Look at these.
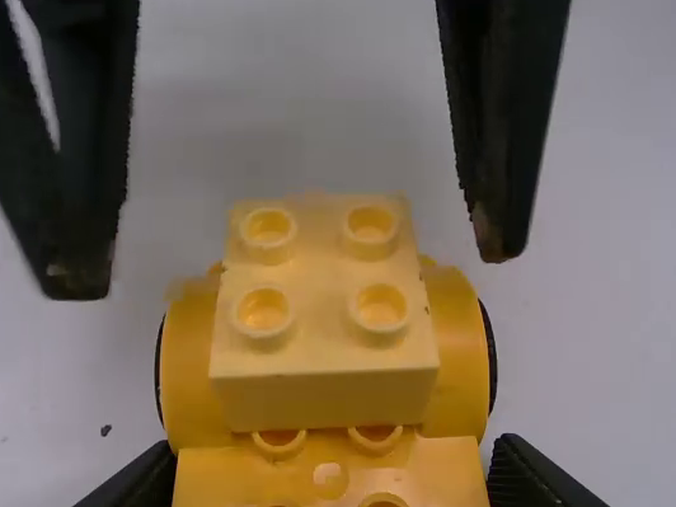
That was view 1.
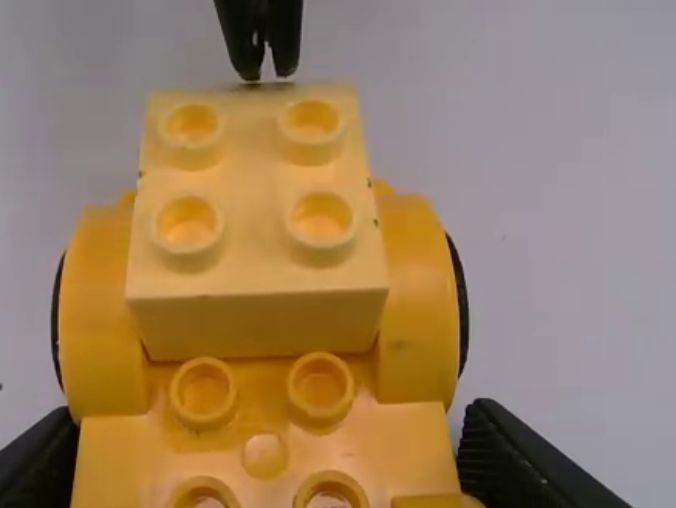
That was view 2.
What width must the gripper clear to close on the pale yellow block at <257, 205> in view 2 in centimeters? 3.3 centimetres
